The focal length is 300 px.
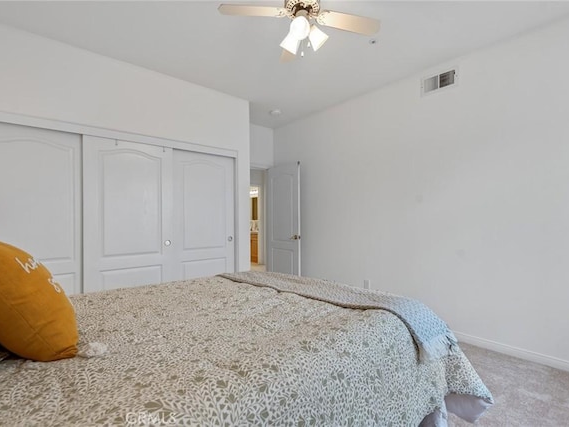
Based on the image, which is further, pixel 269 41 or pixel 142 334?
pixel 269 41

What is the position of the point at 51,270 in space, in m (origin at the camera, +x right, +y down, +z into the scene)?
(-1.97, 0.48, 2.47)

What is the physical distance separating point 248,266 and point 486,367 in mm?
2578

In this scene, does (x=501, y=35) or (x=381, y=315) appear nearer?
(x=381, y=315)

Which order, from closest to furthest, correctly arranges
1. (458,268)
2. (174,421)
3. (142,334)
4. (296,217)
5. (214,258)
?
1. (174,421)
2. (142,334)
3. (458,268)
4. (214,258)
5. (296,217)

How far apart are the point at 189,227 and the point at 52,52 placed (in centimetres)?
197

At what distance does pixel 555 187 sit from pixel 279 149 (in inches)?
136

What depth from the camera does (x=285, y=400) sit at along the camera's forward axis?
0.82 meters

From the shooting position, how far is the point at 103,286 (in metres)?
2.73

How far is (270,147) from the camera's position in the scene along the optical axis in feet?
16.3

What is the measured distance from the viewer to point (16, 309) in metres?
0.83

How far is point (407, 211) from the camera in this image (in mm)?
3289

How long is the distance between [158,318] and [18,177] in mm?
2047

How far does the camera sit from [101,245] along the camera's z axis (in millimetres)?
2733

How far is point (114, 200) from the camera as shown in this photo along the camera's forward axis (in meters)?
2.82

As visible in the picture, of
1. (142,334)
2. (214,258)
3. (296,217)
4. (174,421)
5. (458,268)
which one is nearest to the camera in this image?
(174,421)

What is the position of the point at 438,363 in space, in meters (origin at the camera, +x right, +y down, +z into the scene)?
(0.71, 0.69, 1.38)

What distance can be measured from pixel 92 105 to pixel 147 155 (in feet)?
2.05

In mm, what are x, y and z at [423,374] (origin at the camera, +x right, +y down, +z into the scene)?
(594, 690, 1286)

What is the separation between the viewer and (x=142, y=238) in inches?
118

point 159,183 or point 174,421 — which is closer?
point 174,421

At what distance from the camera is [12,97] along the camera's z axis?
2.30m

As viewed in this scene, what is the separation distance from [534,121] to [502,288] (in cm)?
143
